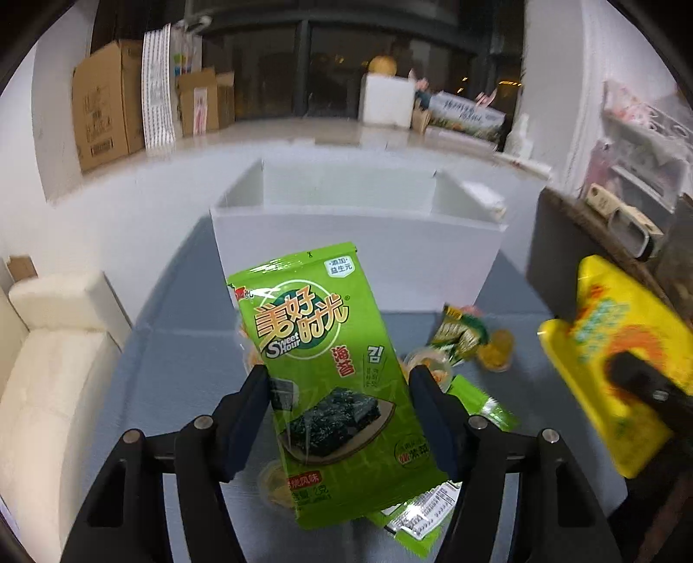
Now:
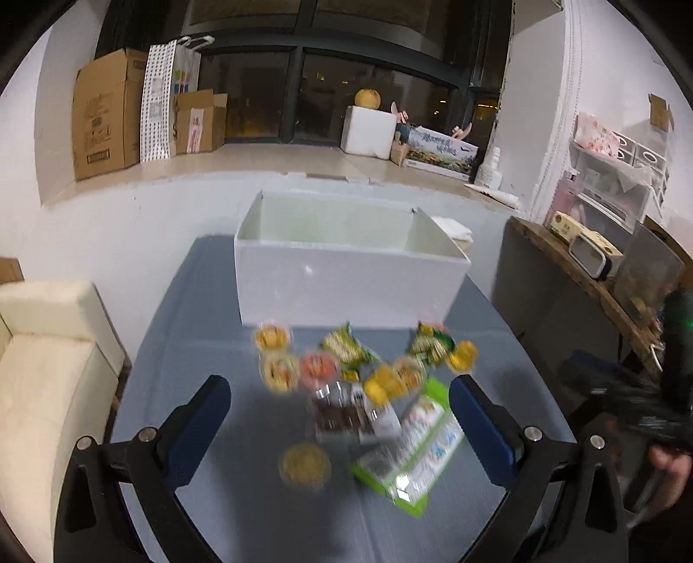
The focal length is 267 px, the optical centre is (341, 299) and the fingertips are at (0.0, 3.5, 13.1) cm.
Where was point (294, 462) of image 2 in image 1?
[278, 481]
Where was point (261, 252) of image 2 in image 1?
[246, 220]
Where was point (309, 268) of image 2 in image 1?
[308, 237]
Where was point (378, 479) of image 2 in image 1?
[378, 507]
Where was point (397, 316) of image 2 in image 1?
[419, 297]
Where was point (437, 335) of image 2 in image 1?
[466, 321]
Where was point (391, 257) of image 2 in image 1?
[409, 221]
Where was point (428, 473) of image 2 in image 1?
[444, 502]
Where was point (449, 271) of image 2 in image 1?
[480, 239]
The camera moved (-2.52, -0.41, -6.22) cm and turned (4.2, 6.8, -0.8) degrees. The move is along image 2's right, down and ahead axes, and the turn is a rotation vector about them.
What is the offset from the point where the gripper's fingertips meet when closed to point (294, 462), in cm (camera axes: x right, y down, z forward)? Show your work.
Same point in image 1: (278, 481)
Lens distortion: too large to triangulate
Depth ≈ 20.6 cm
Right of the camera ≈ -4.2 cm
Down from the camera ≈ 14.7 cm
Offset = (right, down, depth) − fingertips = (-4.2, 14.7, 20.6) − (0.0, 3.5, 13.1) = (-4.2, 11.2, 7.5) cm
Between the fingers? no
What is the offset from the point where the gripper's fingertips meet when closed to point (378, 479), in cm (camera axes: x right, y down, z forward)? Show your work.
Same point in image 1: (378, 507)
Lens distortion: too large to triangulate
Depth ≈ 19.4 cm
Right of the camera ≈ 3.2 cm
Down from the camera ≈ 15.8 cm
Offset = (right, down, depth) − fingertips = (3.2, 15.8, 19.4) − (0.0, 3.5, 13.1) = (3.2, 12.3, 6.3) cm
Between the fingers? no
